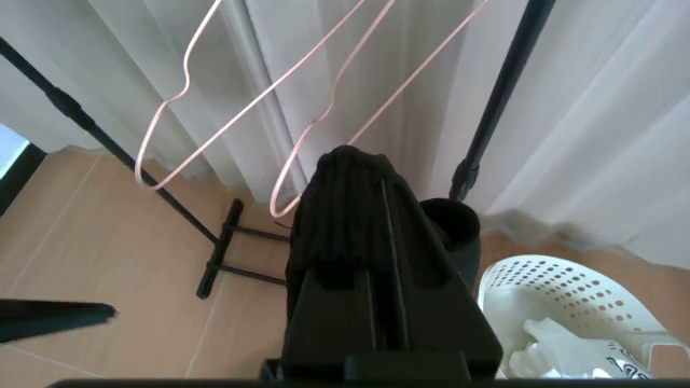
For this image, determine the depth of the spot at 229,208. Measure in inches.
57.7 in

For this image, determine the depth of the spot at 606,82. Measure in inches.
24.5 in

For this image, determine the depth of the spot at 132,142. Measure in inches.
57.3 in

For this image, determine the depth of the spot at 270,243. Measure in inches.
54.4 in

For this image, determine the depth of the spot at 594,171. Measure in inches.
33.4 in

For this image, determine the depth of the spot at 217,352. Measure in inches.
47.2 in

